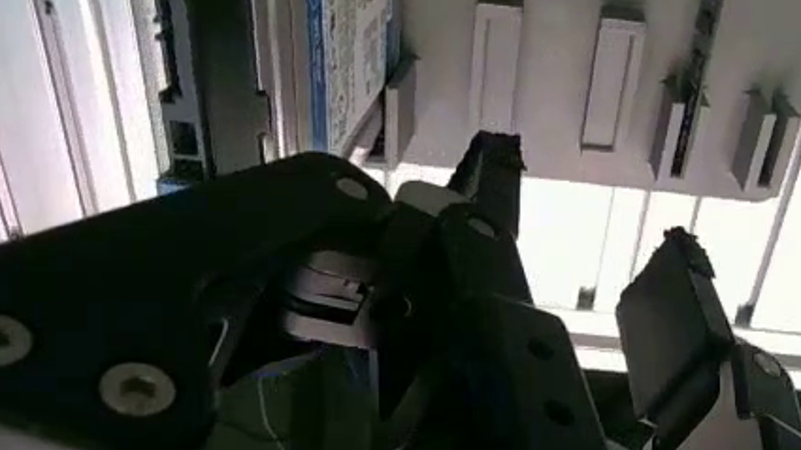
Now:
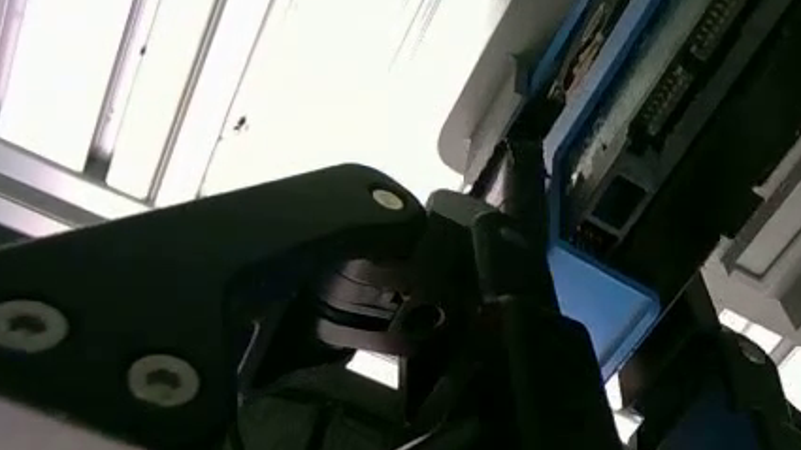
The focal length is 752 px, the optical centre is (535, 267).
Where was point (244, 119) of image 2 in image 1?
hidden
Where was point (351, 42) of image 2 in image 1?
hidden
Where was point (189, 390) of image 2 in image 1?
on the gripper
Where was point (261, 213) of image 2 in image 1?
on the gripper
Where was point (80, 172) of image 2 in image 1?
hidden
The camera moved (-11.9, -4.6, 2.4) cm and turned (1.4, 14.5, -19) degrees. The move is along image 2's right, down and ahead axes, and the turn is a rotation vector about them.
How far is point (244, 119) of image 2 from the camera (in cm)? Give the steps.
In image 1: hidden, so can't triangulate
Depth ≈ 27.0 cm
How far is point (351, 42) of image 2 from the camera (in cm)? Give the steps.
In image 1: hidden, so can't triangulate
Depth ≈ 25.6 cm
